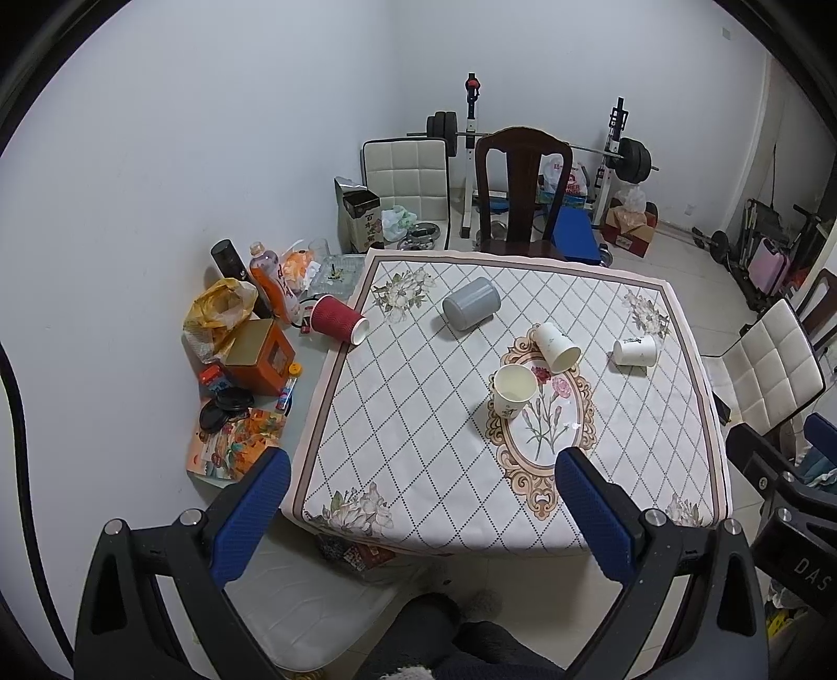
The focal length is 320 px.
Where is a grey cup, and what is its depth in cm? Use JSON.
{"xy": [475, 301], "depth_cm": 64.0}
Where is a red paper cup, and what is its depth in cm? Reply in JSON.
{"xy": [335, 319], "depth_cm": 64.8}
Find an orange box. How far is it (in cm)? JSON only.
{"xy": [260, 355], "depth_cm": 55.2}
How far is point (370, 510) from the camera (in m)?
0.485
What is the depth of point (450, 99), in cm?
166.3
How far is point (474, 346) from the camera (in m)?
0.661
